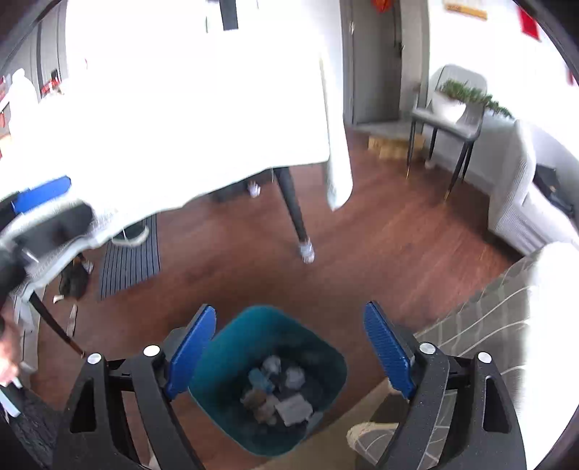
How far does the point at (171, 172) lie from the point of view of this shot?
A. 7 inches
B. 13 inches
B.
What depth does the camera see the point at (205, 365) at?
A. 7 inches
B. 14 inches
B.
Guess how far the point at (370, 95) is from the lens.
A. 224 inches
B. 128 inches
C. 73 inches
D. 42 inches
C.
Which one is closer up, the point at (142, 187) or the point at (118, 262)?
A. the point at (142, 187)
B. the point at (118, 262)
A.
